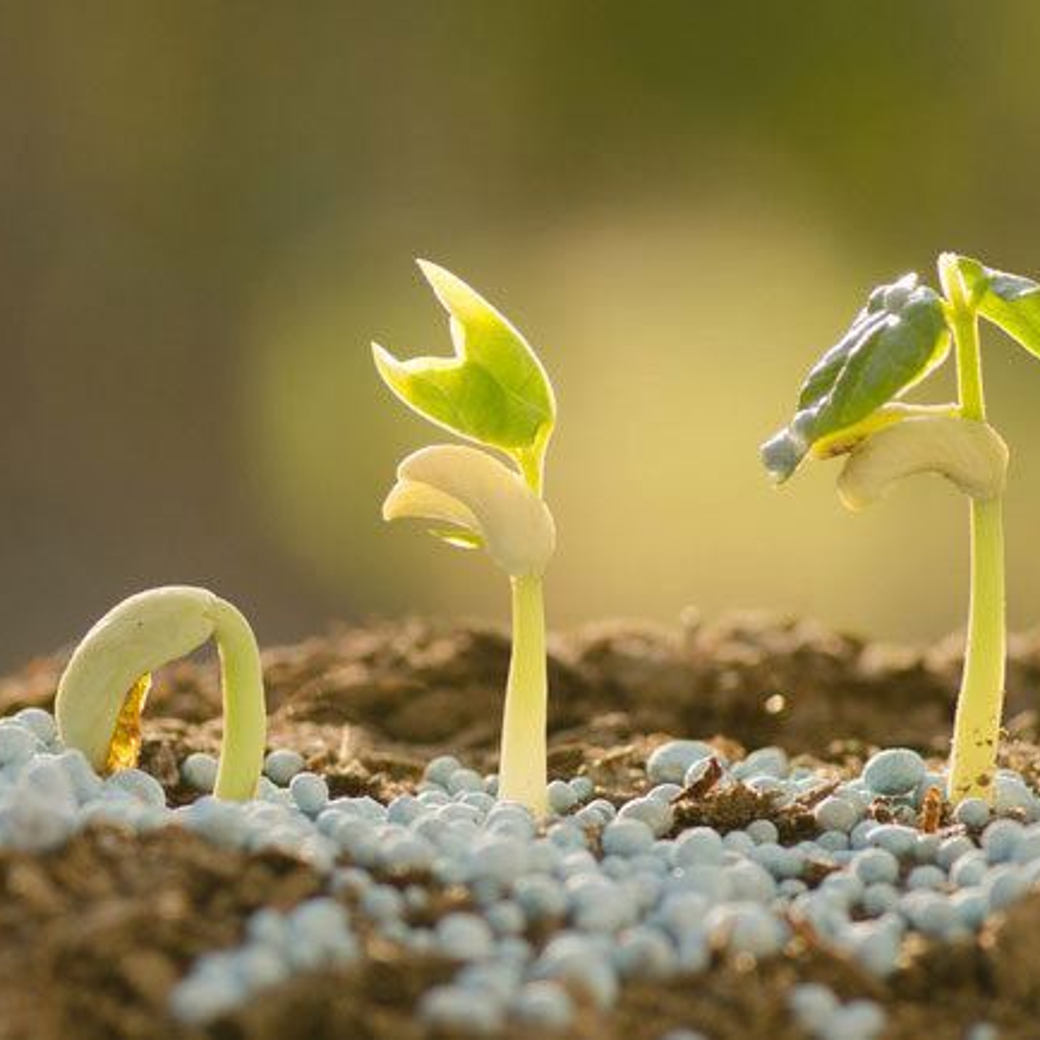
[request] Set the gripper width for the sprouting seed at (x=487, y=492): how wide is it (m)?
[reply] 0.015 metres.
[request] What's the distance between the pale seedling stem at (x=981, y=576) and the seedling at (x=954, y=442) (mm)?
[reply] 15 millimetres.
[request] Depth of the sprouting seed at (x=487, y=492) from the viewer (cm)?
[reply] 27.5 centimetres.
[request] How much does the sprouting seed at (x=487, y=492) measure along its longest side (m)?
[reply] 0.054 metres.
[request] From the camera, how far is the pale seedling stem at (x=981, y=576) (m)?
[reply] 0.279 metres.
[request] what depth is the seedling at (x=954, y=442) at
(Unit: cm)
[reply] 27.2 centimetres.
